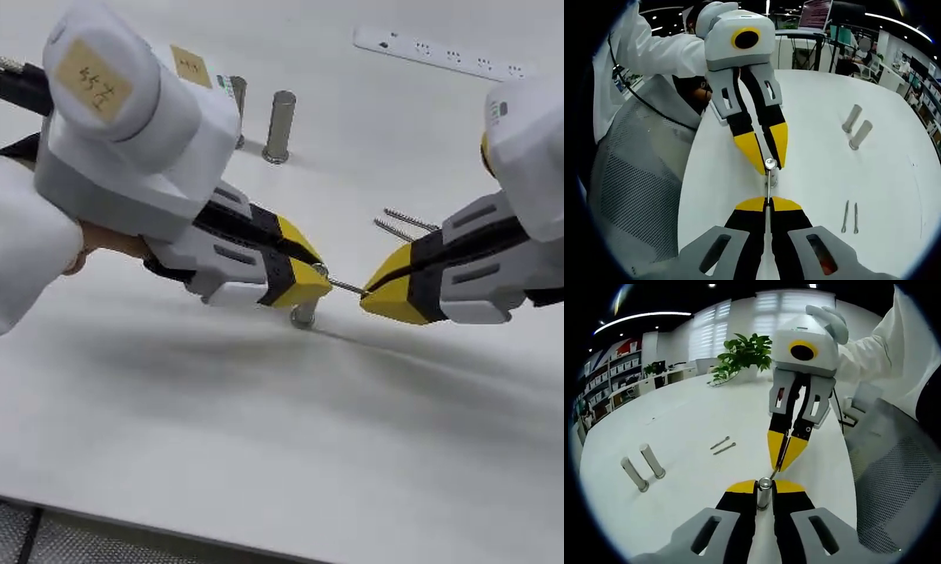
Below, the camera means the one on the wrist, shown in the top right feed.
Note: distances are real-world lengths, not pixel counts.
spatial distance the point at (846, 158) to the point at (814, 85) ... 26.8 cm
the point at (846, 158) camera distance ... 18.9 cm
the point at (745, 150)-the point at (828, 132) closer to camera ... the point at (745, 150)
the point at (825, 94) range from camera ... 31.5 cm
